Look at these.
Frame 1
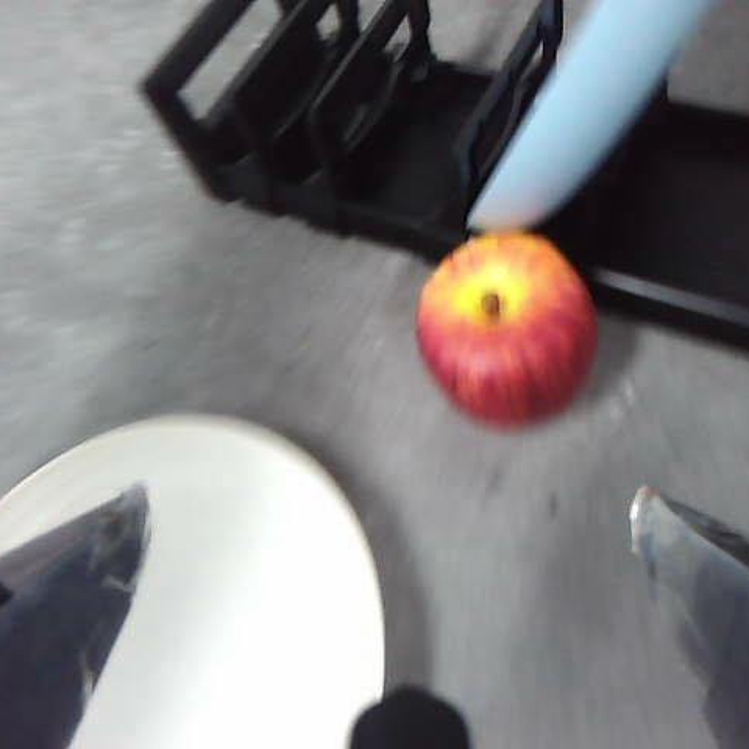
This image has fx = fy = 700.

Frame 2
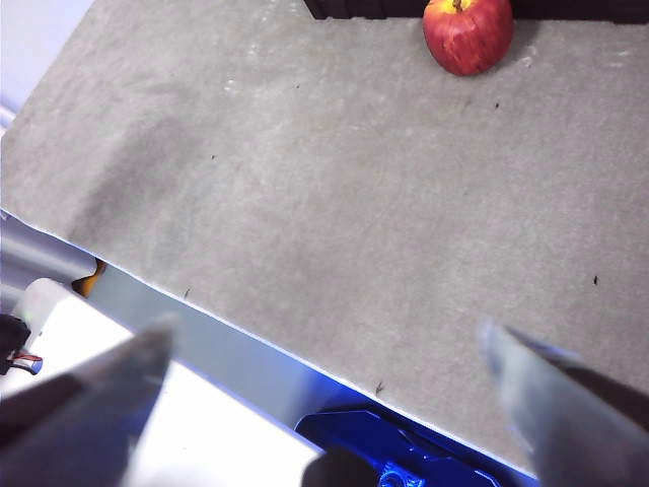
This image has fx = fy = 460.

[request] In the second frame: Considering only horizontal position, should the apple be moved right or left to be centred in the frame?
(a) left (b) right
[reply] (a) left
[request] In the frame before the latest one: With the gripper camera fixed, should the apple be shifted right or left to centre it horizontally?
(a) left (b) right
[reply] (a) left
